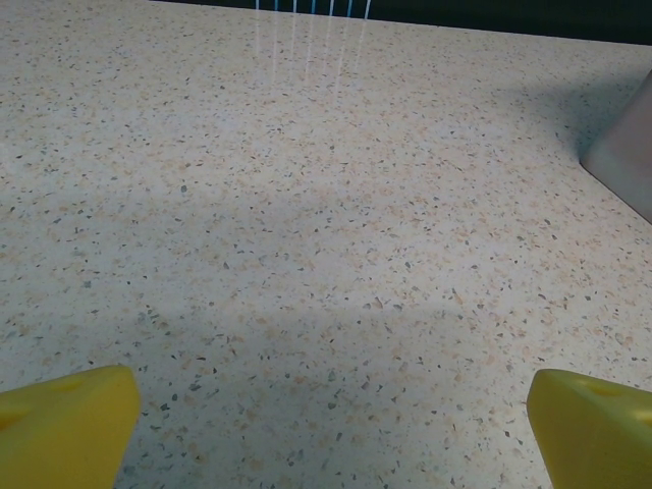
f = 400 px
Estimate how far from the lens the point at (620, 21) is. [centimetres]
44.5 centimetres.

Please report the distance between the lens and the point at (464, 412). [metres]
0.159 metres.

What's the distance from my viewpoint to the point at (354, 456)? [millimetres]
144 millimetres.

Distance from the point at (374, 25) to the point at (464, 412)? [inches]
14.1 inches.

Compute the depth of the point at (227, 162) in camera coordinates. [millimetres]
234 millimetres.

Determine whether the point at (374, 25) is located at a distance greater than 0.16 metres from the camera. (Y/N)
Y.

